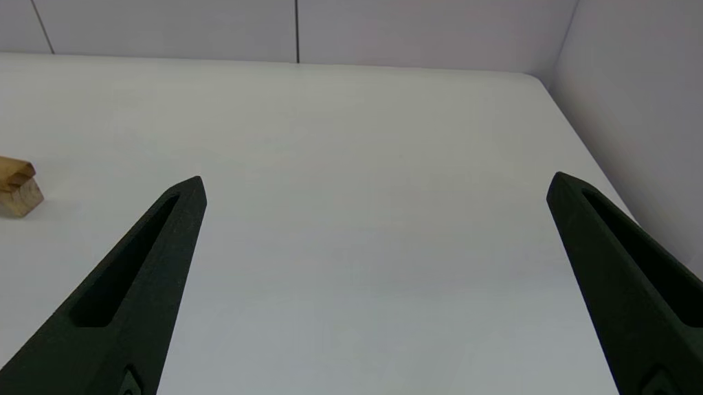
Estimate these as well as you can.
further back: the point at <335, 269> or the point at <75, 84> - the point at <75, 84>
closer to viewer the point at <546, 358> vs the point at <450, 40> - the point at <546, 358>
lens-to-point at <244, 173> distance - 43 cm
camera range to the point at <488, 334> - 30 cm
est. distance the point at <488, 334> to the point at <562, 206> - 20 cm
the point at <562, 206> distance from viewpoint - 12 cm
